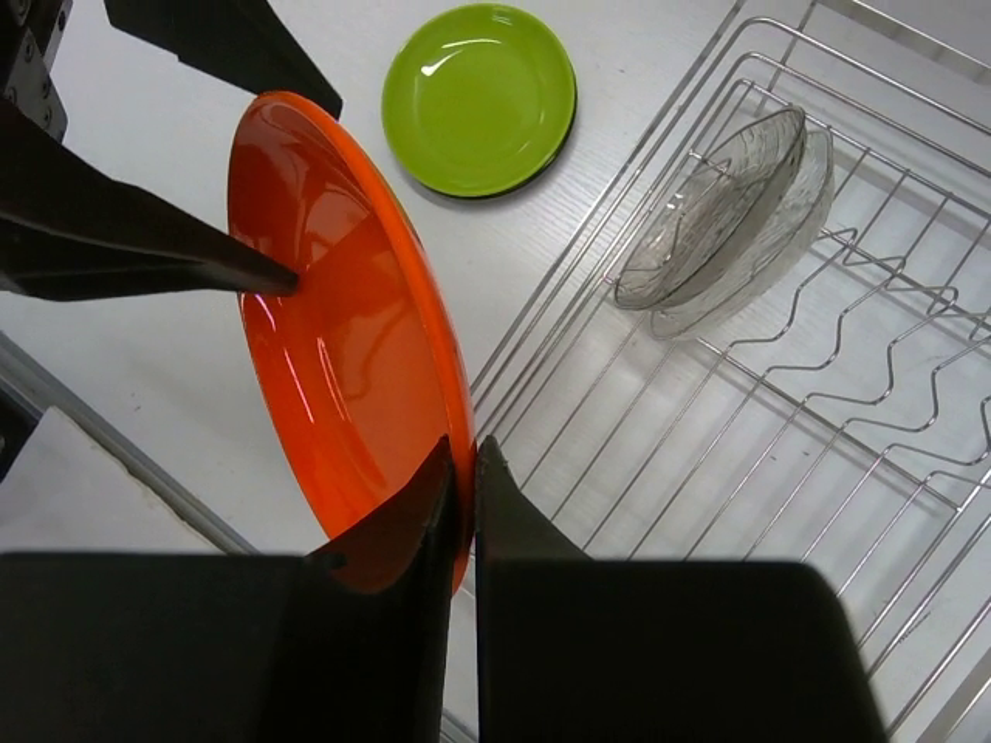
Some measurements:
Distance of the orange plate near <356, 355> from the lens, in centimeters? A rough figure will do. Write numbers in words.
twenty-one centimetres
Grasp planning: width of the yellow-green plate near <480, 96>, in centimeters? A rough figure will do. Write numbers in words.
fifteen centimetres
What distance separates the orange plate near <356, 355> from the yellow-green plate near <480, 96>, in centimeters? A rough figure will do. Write numbers in words.
thirty-five centimetres
